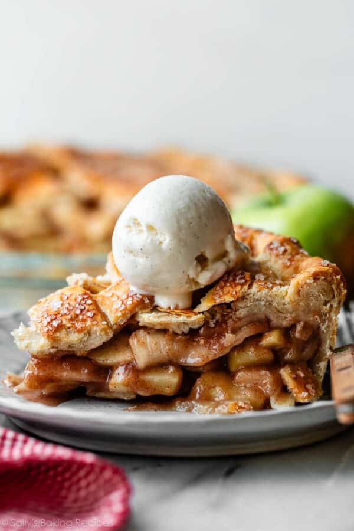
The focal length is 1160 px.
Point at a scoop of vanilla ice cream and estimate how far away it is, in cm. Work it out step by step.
Position in the image: (176, 240)
Edges: (133, 289), (215, 192)
Span in the image = √((215 − 133)² + (289 − 192)²) = 127 px
Physical span ≈ 4.8 cm
Distance = focal length × physical span / span in the image = 1160 × 4.8 / 127 = 43.8 cm
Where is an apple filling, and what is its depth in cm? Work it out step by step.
Position in the image: (187, 368)
Edges: (7, 377), (310, 363)
Span in the image = √((310 − 7)² + (377 − 363)²) = 303 px
Physical span ≈ 11.3 cm
Distance = focal length × physical span / span in the image = 1160 × 11.3 / 303 = 43.3 cm
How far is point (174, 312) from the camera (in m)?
0.430
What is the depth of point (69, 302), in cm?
44.2
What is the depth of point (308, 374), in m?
0.435
